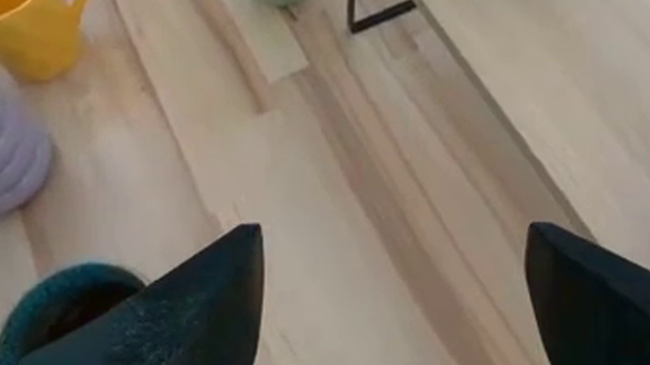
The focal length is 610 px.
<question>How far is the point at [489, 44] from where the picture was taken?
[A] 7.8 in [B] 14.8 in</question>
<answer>[B]</answer>
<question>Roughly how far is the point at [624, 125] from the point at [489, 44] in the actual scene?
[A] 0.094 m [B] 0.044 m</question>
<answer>[A]</answer>
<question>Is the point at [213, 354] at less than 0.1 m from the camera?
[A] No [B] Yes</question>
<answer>[B]</answer>
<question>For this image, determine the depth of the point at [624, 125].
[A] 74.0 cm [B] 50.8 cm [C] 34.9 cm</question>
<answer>[C]</answer>
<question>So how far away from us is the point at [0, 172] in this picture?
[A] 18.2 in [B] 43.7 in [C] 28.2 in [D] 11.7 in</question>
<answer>[A]</answer>
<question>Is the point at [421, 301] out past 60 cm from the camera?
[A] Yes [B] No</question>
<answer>[B]</answer>
